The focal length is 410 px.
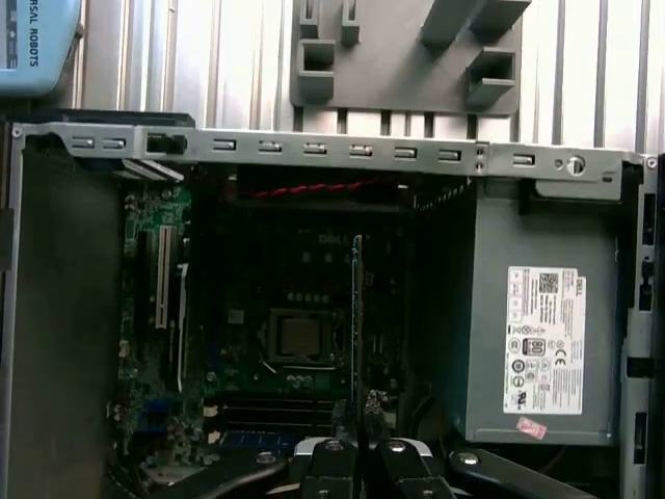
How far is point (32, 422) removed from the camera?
0.256m

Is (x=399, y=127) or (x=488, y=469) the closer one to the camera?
(x=488, y=469)

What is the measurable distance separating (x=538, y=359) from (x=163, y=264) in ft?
0.932

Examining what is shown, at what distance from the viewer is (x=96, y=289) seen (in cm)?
32.1

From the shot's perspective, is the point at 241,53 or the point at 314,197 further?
the point at 241,53

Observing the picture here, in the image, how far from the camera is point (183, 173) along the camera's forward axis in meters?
0.295

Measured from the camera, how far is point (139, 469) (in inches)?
12.05

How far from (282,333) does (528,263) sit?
208 millimetres

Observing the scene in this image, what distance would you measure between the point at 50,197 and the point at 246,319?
171mm

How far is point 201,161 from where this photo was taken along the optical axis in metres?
0.202

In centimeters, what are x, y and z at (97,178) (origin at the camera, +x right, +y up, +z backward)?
(-18.1, 5.9, -31.6)

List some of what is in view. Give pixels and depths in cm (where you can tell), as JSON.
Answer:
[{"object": "CPU socket", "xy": [301, 335], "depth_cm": 35.2}, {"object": "ram", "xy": [356, 312]}, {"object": "grey power supply", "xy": [539, 333], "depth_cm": 21.8}]

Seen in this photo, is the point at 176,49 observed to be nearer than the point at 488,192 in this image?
No

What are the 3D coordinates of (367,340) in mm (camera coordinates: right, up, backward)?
(31, -74, -358)

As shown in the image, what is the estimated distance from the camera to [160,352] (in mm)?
354

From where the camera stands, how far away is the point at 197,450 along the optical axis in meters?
0.354

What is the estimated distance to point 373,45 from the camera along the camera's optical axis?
1.206ft

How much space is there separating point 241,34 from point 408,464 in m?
0.379
